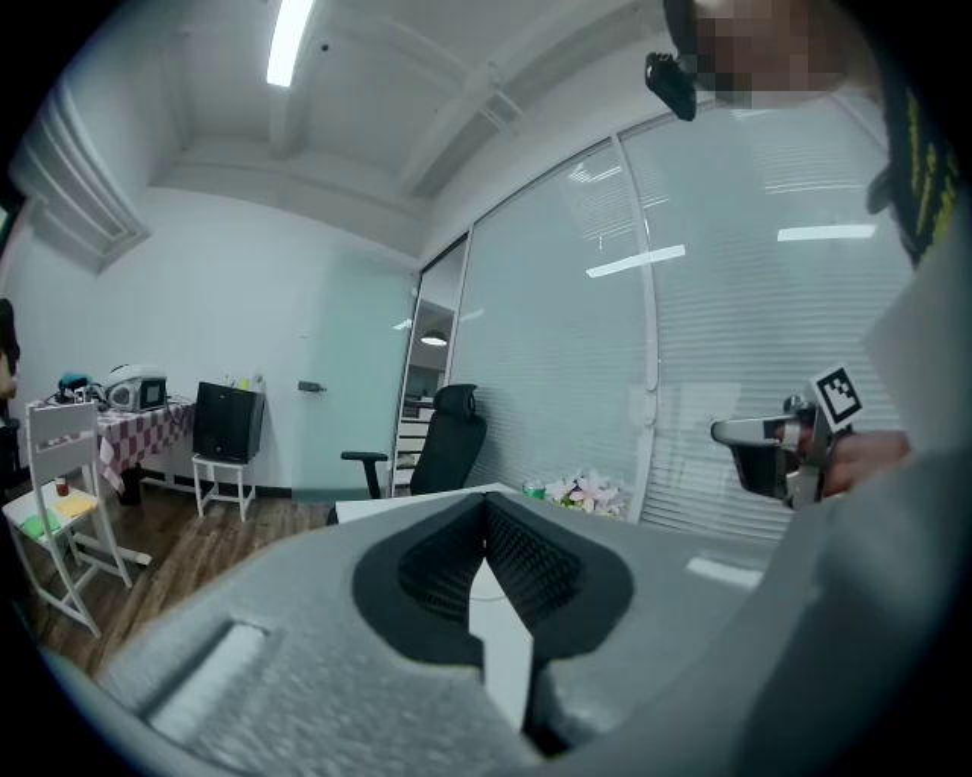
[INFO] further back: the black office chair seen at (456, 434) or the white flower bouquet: The black office chair
